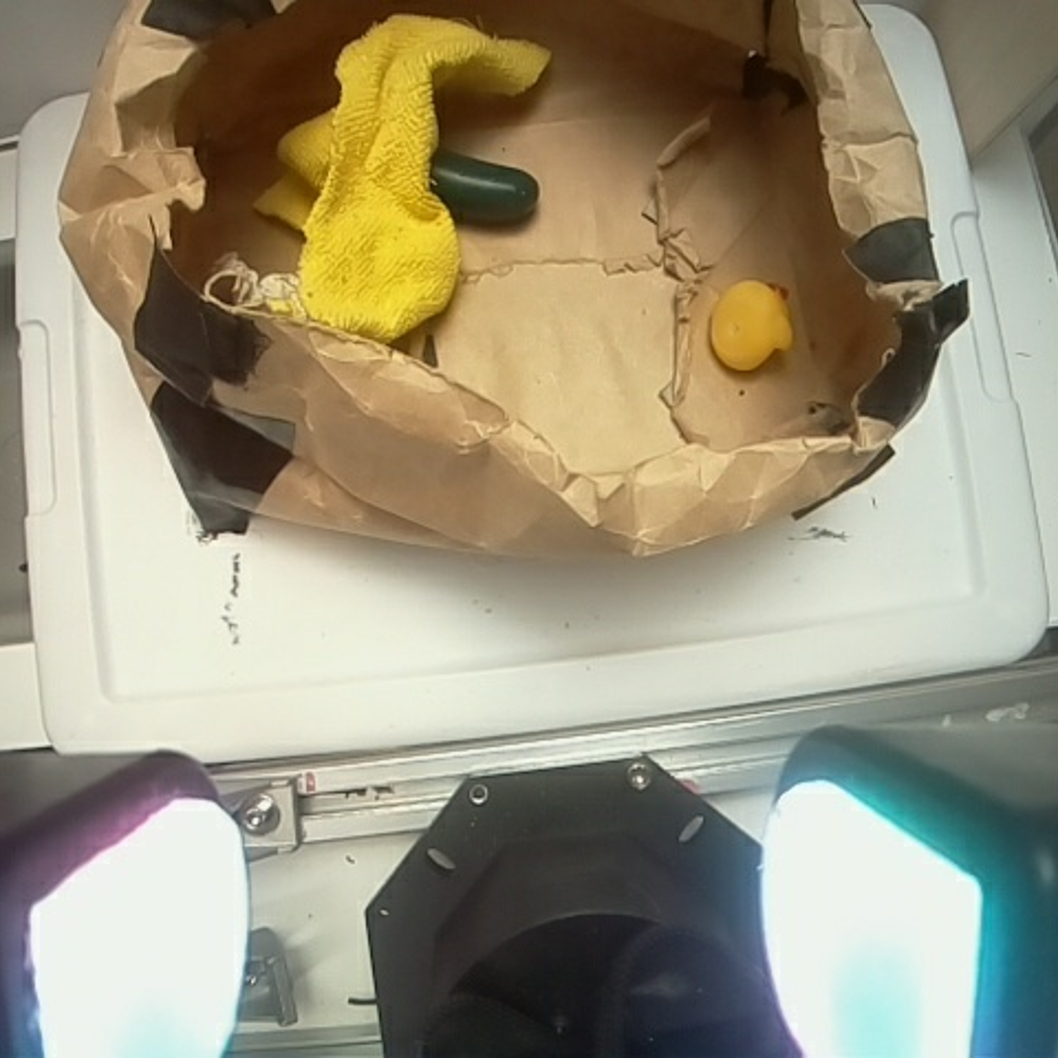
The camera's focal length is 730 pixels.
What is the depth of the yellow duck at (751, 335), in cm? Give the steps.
True size: about 3.4 cm
Edges: (751, 281), (751, 371)
Size in pixels = 371 - 281 = 90 px
Depth = focal length * true size / size in pixels = 730 * 3.4 / 90 = 27.6 cm
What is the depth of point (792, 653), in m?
0.284
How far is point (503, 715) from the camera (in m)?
0.284
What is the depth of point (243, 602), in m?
0.290
